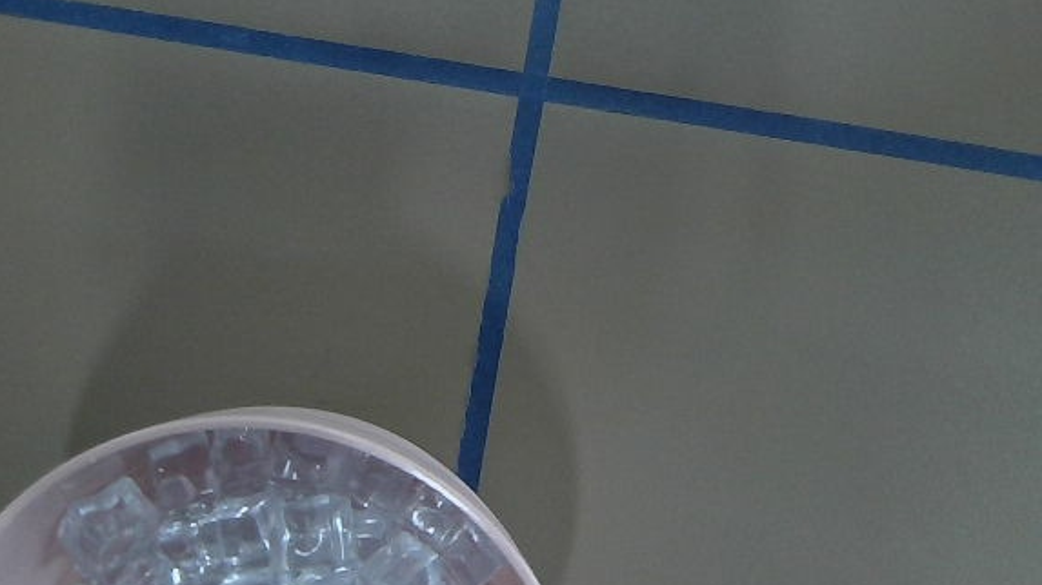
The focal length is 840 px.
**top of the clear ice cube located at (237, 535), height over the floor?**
Around 63 mm.

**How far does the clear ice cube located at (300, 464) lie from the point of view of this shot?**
Around 292 mm.

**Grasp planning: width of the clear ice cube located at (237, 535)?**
Around 27 mm.

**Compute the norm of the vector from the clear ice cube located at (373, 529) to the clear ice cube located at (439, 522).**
Around 27 mm.

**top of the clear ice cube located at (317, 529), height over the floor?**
Around 66 mm.

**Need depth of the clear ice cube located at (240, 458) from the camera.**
Around 296 mm.

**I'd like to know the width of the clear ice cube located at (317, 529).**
Around 22 mm.

